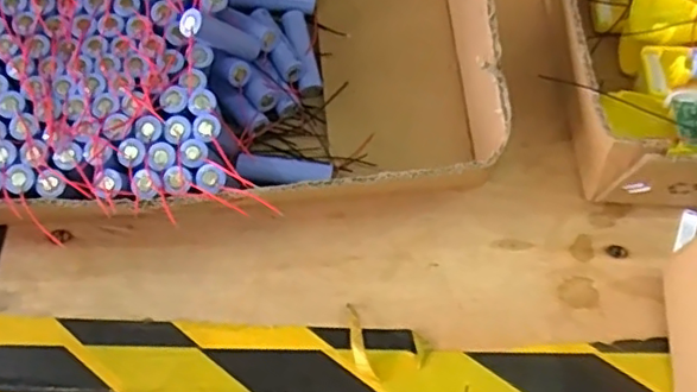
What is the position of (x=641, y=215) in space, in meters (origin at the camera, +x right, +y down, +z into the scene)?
(0.190, 0.013, 0.483)

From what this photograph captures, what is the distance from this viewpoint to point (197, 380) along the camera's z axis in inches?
16.19

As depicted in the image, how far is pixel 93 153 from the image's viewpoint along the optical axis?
1.306 ft

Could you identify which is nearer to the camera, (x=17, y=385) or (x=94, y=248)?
(x=17, y=385)

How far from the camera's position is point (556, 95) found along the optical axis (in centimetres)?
52.1

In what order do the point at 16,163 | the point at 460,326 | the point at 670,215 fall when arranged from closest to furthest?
the point at 16,163, the point at 460,326, the point at 670,215

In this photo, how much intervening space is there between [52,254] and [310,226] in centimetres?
17.6

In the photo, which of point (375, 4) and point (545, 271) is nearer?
point (545, 271)

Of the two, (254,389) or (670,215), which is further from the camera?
(670,215)

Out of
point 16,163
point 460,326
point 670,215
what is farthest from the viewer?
point 670,215

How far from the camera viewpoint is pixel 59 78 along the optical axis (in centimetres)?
41.9

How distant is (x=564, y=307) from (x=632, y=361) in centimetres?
4.7

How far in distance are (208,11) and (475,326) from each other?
26.7 centimetres

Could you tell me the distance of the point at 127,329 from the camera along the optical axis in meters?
0.42

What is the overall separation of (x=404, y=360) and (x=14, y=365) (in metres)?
0.24

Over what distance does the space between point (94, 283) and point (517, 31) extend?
1.215 feet

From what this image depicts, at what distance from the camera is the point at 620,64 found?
0.53m

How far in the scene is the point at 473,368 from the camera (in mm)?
422

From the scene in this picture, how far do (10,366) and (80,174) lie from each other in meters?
0.13

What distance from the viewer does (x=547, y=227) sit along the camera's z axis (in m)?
0.47

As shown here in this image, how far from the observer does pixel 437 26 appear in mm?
523

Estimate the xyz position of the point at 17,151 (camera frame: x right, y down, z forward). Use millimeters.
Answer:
(-201, -27, 394)

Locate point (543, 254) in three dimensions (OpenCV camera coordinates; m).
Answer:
(0.123, 0.038, 0.464)
